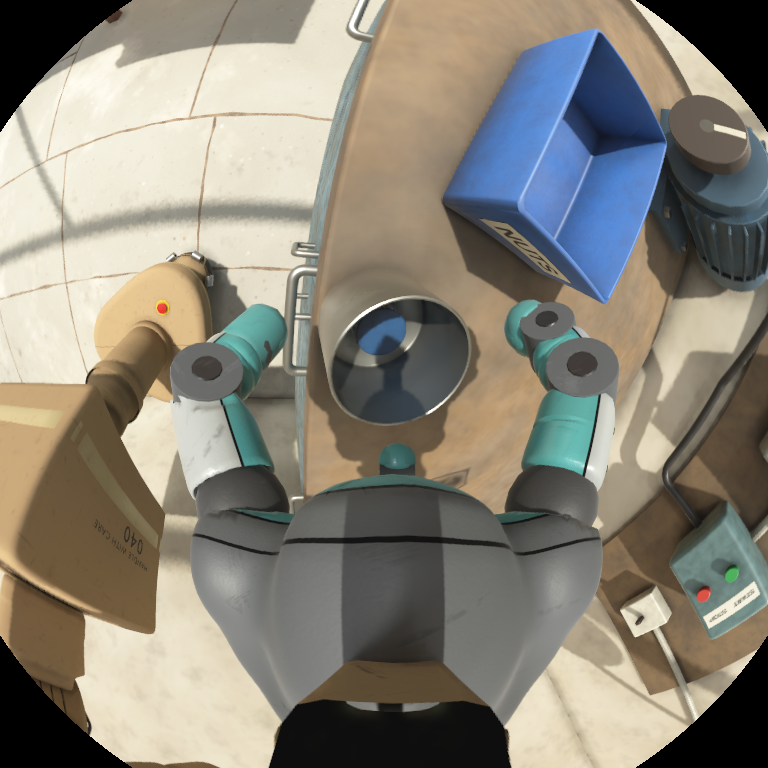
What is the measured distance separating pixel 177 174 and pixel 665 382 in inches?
55.66

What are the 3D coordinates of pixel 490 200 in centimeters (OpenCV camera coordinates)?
(4.8, -8.3, 10.0)

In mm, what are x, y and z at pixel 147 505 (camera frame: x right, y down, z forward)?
(-448, 230, 352)

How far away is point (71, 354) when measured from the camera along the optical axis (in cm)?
68.9

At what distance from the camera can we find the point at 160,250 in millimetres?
680

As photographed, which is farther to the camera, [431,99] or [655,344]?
[655,344]

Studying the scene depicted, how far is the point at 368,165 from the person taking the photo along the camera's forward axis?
0.118 meters

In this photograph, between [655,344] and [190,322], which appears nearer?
[655,344]

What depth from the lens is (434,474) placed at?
309mm

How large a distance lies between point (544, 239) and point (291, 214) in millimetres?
936

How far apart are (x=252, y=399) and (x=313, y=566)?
126.6cm

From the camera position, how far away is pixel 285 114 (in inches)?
21.83

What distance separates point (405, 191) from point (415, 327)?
0.090 meters

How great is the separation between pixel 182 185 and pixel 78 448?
89.8 cm

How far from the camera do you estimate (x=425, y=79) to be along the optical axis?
8.8 centimetres

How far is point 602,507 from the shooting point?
42.0cm

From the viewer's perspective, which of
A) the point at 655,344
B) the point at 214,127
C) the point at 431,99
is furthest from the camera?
the point at 214,127

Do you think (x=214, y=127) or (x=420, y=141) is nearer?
(x=420, y=141)

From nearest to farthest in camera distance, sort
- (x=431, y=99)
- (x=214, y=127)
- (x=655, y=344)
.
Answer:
(x=431, y=99) < (x=655, y=344) < (x=214, y=127)

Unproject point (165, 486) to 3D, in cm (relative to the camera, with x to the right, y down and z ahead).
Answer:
(-72.9, 34.2, 67.7)

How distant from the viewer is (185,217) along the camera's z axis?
0.654m

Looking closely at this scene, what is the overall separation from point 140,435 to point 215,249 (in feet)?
2.555

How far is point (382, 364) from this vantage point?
195mm
